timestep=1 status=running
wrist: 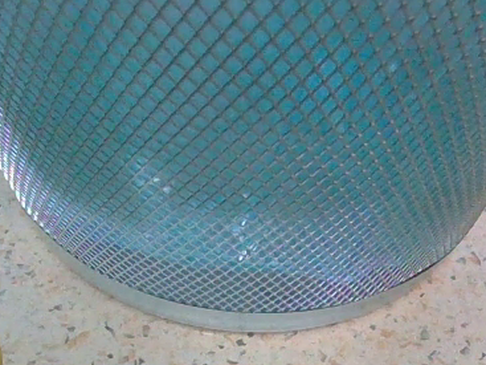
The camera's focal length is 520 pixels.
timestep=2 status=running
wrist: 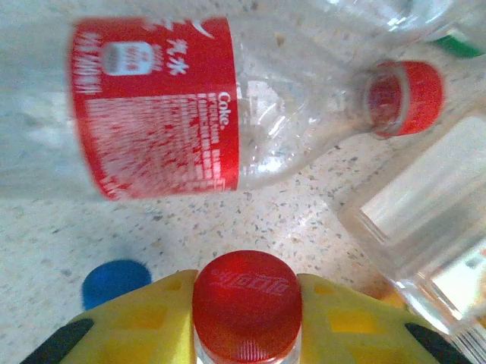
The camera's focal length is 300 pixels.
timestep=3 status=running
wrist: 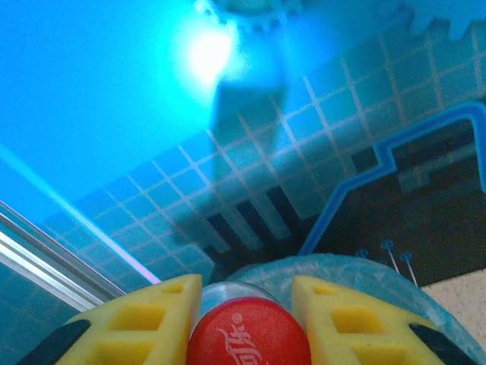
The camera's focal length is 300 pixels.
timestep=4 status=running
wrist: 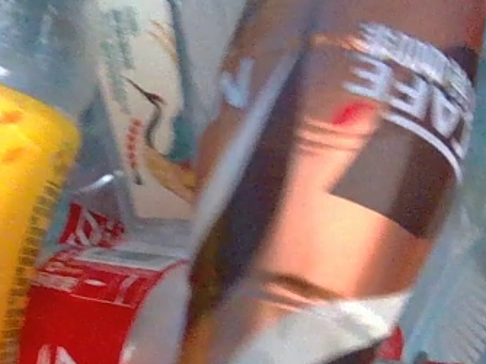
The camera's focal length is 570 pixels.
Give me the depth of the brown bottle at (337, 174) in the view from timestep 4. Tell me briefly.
10.9 centimeters from the camera.

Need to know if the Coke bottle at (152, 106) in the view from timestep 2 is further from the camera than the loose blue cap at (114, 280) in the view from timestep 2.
No.

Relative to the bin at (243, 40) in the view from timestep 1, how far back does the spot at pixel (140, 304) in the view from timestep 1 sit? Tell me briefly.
Looks like 9.5 centimeters.

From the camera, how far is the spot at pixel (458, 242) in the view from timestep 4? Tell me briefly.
Close to 16.7 centimeters.

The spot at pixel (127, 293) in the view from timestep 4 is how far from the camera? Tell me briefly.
It's roughly 14.4 centimeters from the lens.

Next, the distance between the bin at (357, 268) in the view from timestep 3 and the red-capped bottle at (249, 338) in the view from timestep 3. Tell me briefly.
Roughly 19.3 centimeters in a straight line.

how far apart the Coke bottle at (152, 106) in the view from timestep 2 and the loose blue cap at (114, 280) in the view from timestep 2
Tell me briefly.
My estimate is 8.8 centimeters.

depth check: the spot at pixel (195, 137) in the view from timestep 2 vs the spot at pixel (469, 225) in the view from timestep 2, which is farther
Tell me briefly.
That would be the spot at pixel (469, 225) in the view from timestep 2.

